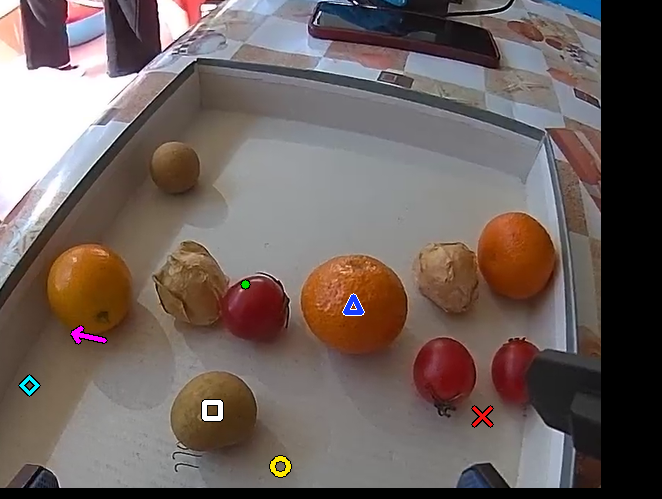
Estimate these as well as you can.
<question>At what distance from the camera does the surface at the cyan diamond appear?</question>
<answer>about 159 millimetres</answer>
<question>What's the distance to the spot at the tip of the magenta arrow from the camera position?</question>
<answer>about 176 millimetres</answer>
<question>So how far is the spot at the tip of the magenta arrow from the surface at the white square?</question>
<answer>about 80 millimetres</answer>
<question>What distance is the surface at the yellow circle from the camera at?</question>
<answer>about 144 millimetres</answer>
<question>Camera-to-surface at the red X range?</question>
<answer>about 159 millimetres</answer>
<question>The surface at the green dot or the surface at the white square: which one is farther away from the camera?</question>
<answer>the surface at the green dot</answer>
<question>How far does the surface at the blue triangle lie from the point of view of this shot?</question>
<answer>about 153 millimetres</answer>
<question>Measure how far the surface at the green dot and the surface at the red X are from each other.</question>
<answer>about 101 millimetres</answer>
